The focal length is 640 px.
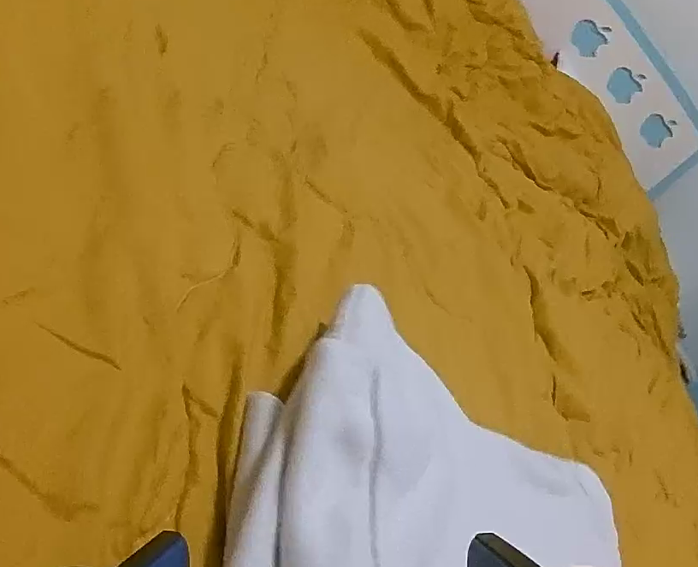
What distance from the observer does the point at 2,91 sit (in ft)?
0.714

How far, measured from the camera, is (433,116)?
2.686 feet

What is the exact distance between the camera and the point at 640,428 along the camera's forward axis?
0.634m

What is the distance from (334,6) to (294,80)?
1.201 feet

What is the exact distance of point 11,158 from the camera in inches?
7.95

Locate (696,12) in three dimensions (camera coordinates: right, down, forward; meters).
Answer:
(0.992, -0.826, 1.522)

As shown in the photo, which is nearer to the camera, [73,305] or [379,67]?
[73,305]

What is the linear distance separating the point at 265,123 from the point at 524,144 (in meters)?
0.800

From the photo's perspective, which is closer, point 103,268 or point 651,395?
point 103,268

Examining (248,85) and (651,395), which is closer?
(248,85)

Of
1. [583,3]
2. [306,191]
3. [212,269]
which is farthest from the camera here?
[583,3]

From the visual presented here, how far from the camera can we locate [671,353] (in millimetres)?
1289

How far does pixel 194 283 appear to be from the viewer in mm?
240

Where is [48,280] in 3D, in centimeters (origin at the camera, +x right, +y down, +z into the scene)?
(-9.4, -0.4, 18.4)

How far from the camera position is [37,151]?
0.704ft

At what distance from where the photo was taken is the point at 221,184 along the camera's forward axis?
0.982 ft

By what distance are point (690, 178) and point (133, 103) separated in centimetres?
192.5

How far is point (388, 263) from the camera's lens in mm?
393

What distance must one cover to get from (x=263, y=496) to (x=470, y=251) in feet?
1.311

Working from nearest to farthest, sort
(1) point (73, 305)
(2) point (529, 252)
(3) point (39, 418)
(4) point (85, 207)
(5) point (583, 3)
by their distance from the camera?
(3) point (39, 418) < (1) point (73, 305) < (4) point (85, 207) < (2) point (529, 252) < (5) point (583, 3)

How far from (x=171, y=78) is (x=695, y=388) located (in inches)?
91.99

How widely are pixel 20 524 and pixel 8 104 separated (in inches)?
6.46

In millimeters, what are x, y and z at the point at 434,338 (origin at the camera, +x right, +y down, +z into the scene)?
(51, 32, 378)
